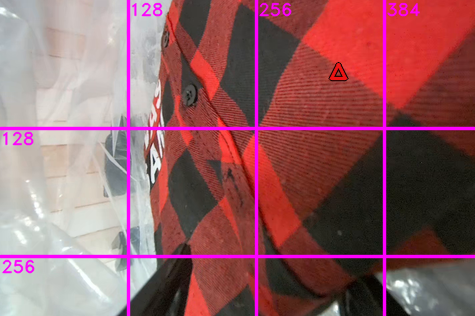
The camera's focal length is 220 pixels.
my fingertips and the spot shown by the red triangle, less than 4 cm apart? no
